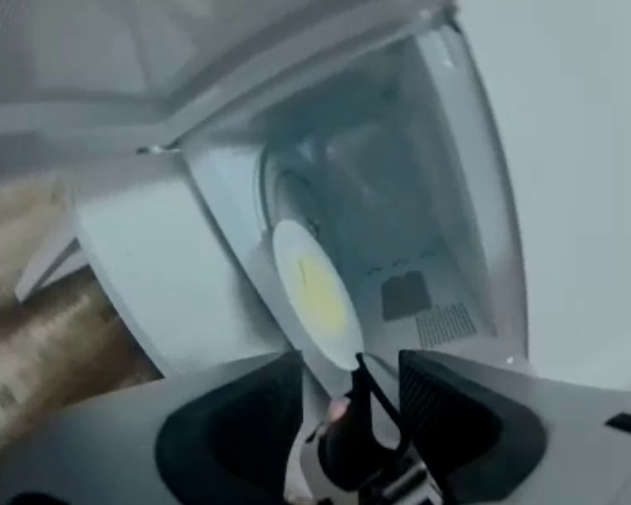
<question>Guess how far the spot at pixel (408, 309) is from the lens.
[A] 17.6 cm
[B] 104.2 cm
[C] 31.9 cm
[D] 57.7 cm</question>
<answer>C</answer>
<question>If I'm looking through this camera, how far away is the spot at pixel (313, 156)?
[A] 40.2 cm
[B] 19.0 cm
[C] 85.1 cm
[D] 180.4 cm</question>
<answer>A</answer>
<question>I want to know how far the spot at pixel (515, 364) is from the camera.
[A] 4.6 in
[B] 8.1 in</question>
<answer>B</answer>
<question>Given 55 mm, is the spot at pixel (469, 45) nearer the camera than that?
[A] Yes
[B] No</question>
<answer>B</answer>
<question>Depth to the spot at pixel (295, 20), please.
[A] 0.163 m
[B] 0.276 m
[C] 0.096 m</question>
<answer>C</answer>
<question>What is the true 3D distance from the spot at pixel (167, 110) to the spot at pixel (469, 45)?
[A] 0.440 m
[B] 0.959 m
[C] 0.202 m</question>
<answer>C</answer>
